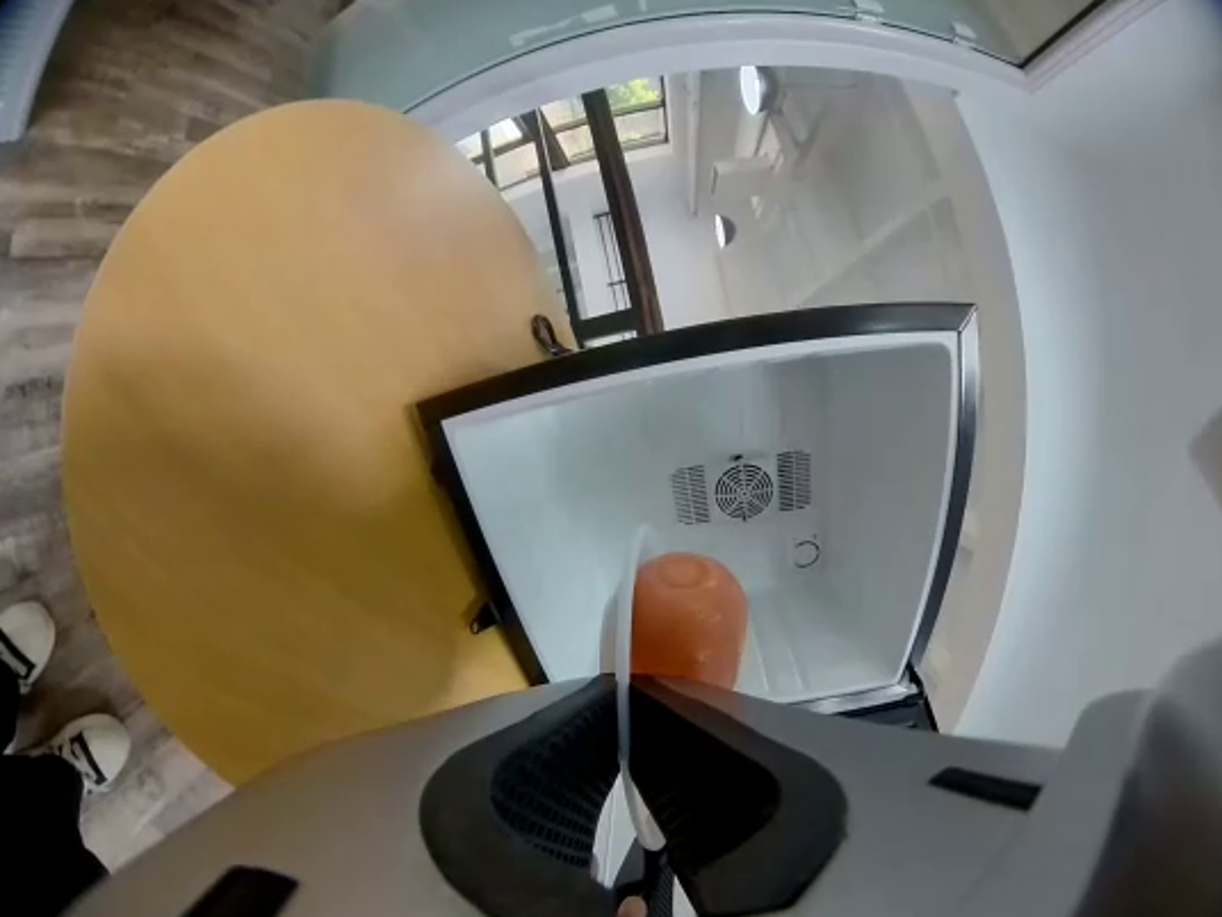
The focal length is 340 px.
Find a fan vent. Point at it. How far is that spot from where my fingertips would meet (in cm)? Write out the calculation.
Where the fingertips would meet: pixel (643, 664), depth: about 11.0 cm
Fan vent: pixel (742, 491), depth: about 46.5 cm
Forward = object depth - fingertip depth = 46.5 - 11.0 = 35.5 cm
Right of the fingertips: about 16.2 cm
Down from the fingertips: about -7.3 cm
Total distance = sqrt(forward^2 + right^2 + down^2) = sqrt(35.5^2 + 16.2^2 + (-7.3)^2) = 39.7 cm
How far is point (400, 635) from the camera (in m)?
0.24
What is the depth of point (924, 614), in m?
0.27
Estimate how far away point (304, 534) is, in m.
0.18
